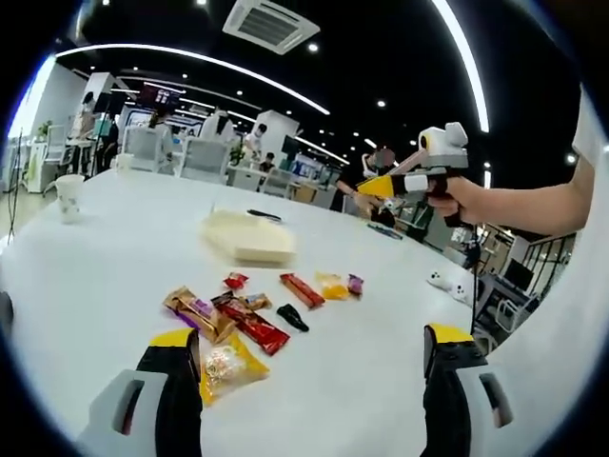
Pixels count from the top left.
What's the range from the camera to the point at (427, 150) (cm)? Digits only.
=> 24.5
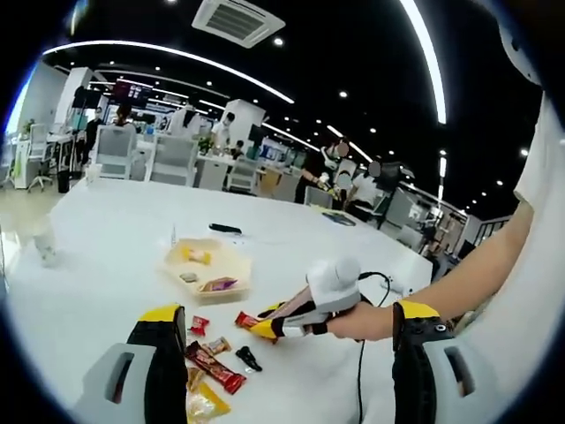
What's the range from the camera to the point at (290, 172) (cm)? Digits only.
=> 505.9
